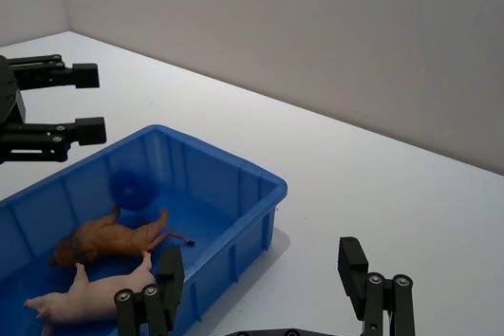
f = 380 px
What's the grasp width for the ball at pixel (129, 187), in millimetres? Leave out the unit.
47
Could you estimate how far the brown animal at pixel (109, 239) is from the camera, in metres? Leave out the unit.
0.329
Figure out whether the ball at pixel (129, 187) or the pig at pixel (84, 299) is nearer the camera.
pig
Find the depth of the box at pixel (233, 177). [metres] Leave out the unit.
0.368
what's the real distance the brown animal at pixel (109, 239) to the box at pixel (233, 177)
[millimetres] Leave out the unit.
126
